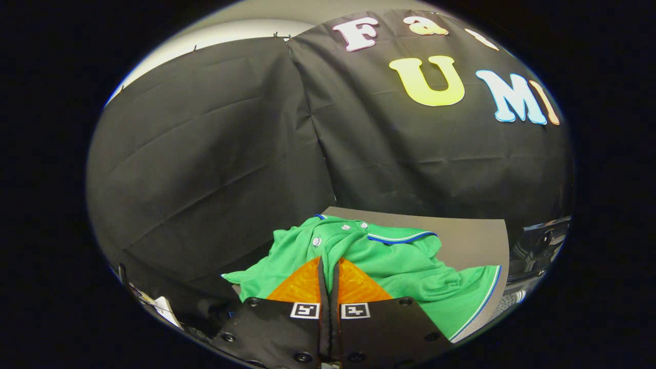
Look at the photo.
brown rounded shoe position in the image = Not in frame.
the surface at [412, 213] z-depth = 818 mm.
the surface at [447, 180] or the surface at [222, 259] in front = The surface at [222, 259].
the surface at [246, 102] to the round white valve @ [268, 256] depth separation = Can't see any round white valve.
